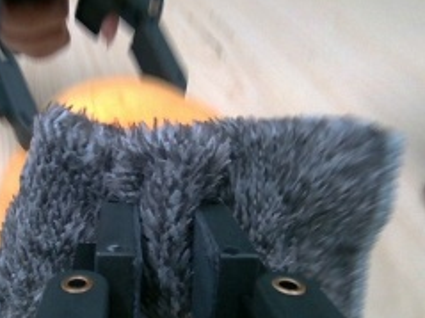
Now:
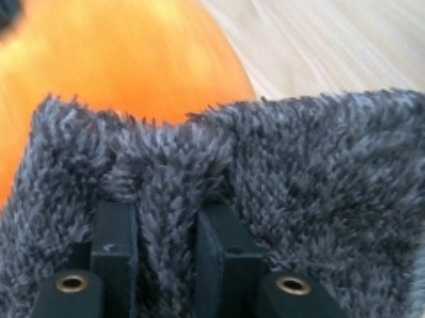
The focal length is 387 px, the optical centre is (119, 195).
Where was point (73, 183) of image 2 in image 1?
moved
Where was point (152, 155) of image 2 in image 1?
moved
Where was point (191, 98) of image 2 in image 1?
hidden
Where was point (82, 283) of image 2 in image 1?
on the gripper
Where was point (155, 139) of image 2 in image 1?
moved
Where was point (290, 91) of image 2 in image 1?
hidden
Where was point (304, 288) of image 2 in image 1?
on the gripper
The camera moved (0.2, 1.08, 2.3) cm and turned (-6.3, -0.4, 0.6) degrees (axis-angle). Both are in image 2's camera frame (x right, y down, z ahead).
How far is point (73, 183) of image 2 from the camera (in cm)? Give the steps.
In image 1: it moved, so can't triangulate
Depth ≈ 9.2 cm
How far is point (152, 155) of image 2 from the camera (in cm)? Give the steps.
In image 1: it moved, so can't triangulate
Depth ≈ 8.9 cm
